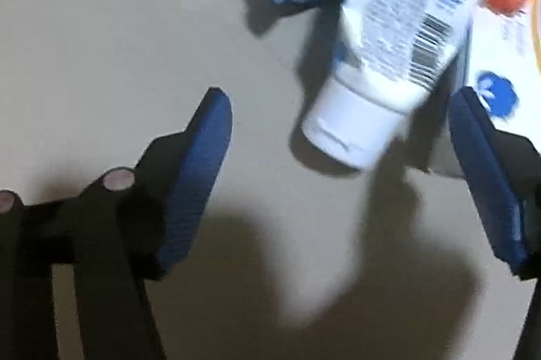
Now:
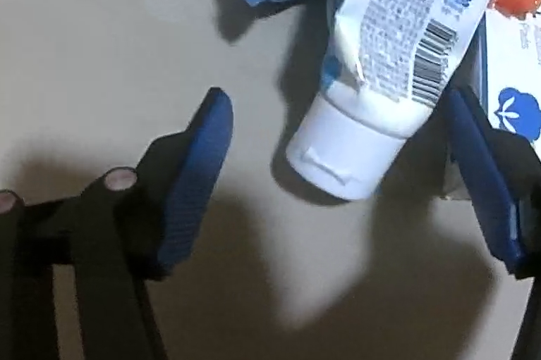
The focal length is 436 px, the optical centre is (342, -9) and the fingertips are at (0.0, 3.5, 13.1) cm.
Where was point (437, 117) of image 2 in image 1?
[433, 101]
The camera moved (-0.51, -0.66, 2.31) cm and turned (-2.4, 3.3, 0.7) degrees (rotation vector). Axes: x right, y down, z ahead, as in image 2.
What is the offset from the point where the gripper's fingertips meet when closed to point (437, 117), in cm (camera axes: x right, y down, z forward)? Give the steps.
Match in image 1: (433, 101)
Lens distortion: small
Corrected for the turn = (433, 101) rotated by (2.4, -3.3, -0.7) degrees = (408, 80)
Parallax in y = 80 - 117 = -37 px
Pixels from centre = 80 - (-9) = 89 px
Depth = (focal length * move down - pixels from centre * move ahead) / parallax = (436 * (-0.66) - 89 * 2.31) / (-37) = (-287.76 - 205.59) / (-37) = -493.35 / (-37) = 13.3 cm
Right of the camera: about 3.1 cm
Down from the camera: about 4.1 cm
From the fingertips = (right, down, depth) - fingertips = (3.1, 4.1, 13.3) - (0.0, 3.5, 13.1) = (3.1, 0.6, 0.2) cm
Between the fingers? maybe
